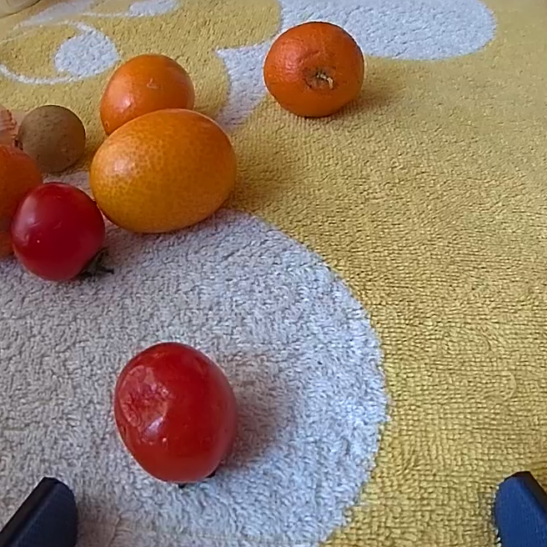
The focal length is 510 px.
Between the red fruit near column 175, row 412 and the yellow towel near column 546, row 258, the one that lies farther from the camera is the yellow towel.
Straight-line distance, the yellow towel near column 546, row 258 to the red fruit near column 175, row 412: 13 cm.
